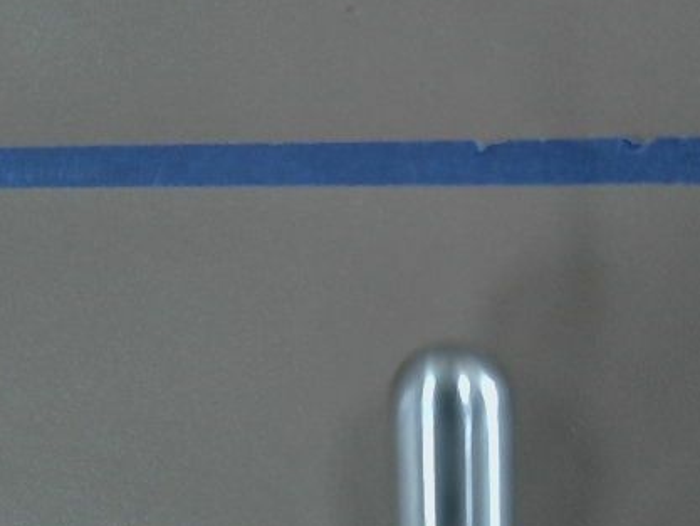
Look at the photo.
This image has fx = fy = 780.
Seen from the camera, the point at 103,513 lies further off than the point at 485,76 by about 26 millimeters.
As the crow flies, the point at 56,120 to the point at 103,513 is 96 millimeters.
From where the picture was taken, the point at 56,120 is about 193 millimeters away.
